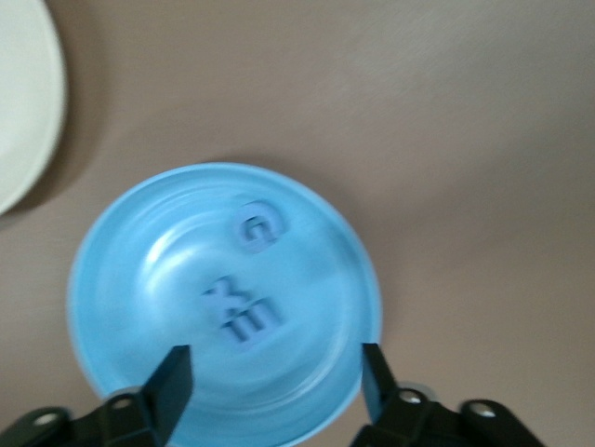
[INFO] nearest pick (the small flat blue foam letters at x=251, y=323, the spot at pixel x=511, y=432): The spot at pixel x=511, y=432.
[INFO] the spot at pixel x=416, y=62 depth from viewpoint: 22.5 centimetres.
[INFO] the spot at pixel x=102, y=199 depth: 24.6 centimetres.
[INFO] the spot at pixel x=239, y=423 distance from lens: 25.4 centimetres.
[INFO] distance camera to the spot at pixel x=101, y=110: 23.6 centimetres.
